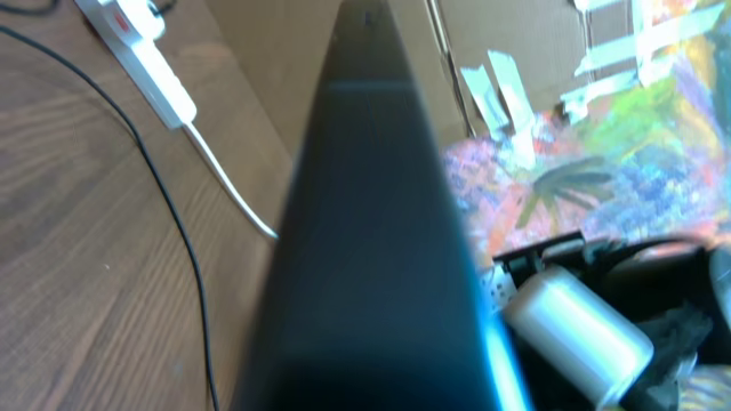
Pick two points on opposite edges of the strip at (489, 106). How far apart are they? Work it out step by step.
Actual span ≈ 16.9 cm
Edge pixels: (472, 69), (500, 128)
Span in pixels = sqrt((500 - 472)^2 + (128 - 69)^2) = 65 px
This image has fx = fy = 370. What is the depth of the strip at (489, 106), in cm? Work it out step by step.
Depth = focal length * actual span / span in pixels = 370 * 16.9 / 65 = 96.2 cm
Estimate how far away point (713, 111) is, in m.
0.965
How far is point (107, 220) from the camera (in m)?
0.345
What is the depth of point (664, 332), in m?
0.179
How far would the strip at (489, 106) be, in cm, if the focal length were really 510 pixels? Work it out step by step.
Depth = focal length * actual span / span in pixels = 510 * 16.9 / 65 = 132.6 cm
